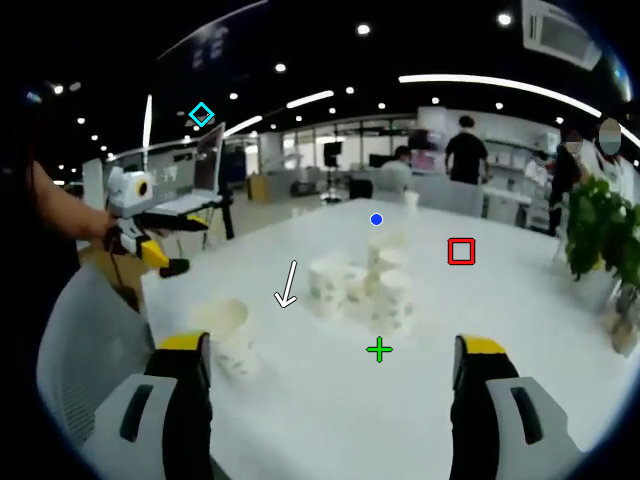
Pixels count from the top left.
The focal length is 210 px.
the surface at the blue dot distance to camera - 889 mm
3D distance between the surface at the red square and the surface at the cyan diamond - 6435 mm
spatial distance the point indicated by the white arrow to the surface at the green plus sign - 187 mm
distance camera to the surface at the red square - 554 mm
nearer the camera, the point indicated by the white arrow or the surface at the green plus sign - the surface at the green plus sign
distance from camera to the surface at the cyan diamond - 4274 mm
